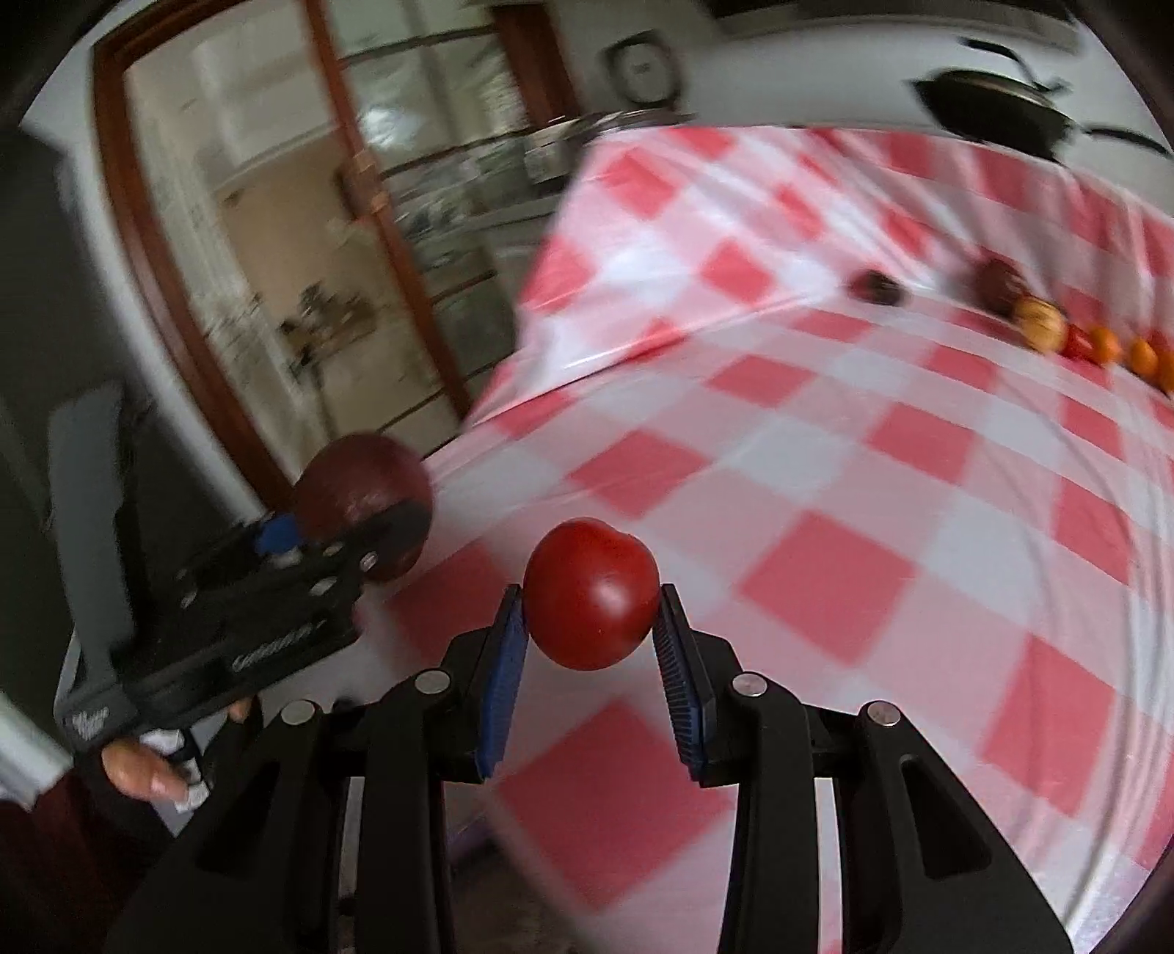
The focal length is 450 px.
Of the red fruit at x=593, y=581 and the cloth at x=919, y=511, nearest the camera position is the red fruit.
